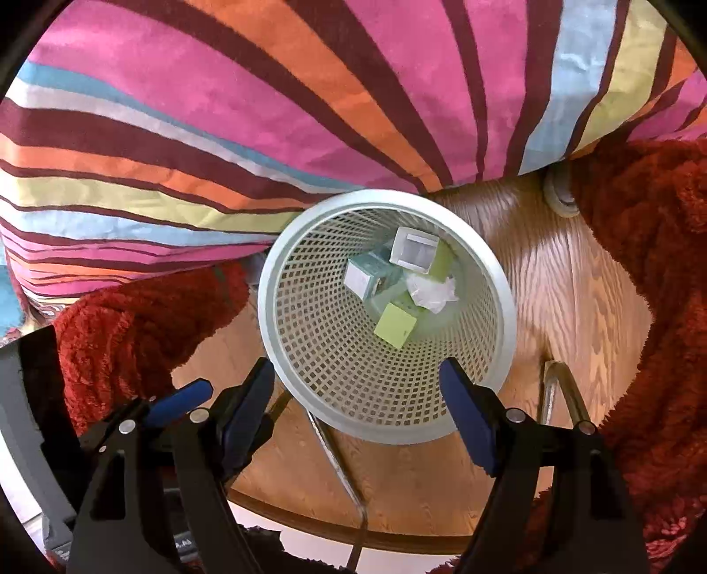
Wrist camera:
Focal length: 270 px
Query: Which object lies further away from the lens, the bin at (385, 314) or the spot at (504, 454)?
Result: The bin at (385, 314)
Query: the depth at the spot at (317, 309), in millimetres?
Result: 355 millimetres
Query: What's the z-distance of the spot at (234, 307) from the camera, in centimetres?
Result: 39.0 centimetres
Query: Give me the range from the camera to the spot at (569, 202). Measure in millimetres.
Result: 309 millimetres
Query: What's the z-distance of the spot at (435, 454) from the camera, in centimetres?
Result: 51.9 centimetres
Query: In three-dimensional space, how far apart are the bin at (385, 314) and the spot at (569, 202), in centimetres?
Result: 34.7 centimetres
